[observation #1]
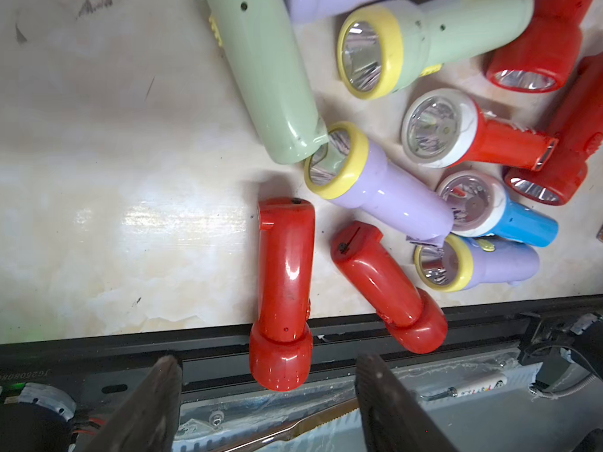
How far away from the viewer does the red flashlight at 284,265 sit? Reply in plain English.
The depth is 18.8 cm.
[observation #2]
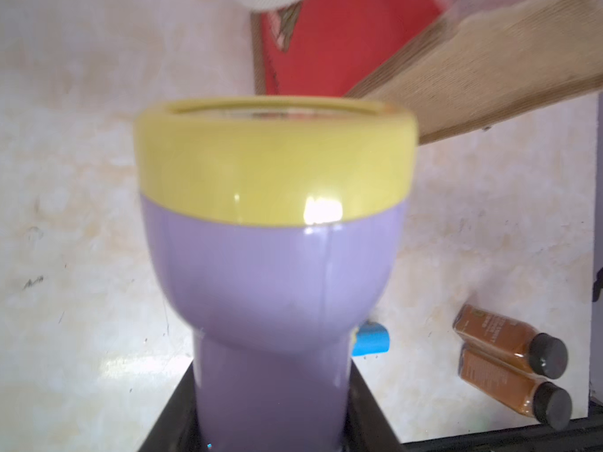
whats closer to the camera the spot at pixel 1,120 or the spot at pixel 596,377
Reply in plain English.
It's the spot at pixel 1,120.
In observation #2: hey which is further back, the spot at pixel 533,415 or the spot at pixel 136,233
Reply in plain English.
The spot at pixel 533,415 is more distant.
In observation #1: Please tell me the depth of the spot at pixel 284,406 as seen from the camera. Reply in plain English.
Its depth is about 28.1 cm.
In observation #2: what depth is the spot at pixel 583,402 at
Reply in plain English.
58.6 cm.
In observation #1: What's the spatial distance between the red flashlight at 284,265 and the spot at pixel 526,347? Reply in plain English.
It comes to 37.5 cm.
